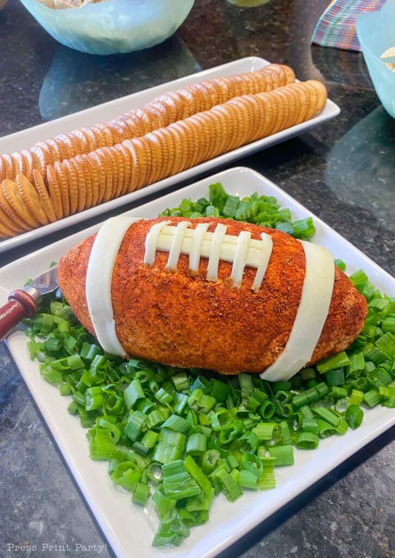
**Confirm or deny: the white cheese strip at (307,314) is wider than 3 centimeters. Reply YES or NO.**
NO

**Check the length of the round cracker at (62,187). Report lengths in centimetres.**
About 4.3 centimeters, I think.

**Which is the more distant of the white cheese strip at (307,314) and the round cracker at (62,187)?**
That would be the round cracker.

